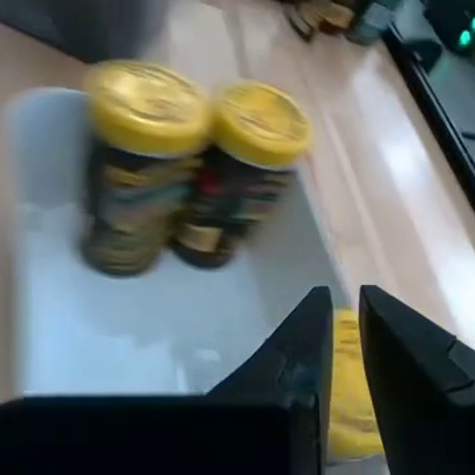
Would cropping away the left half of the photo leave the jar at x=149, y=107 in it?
no

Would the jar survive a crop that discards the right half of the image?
yes

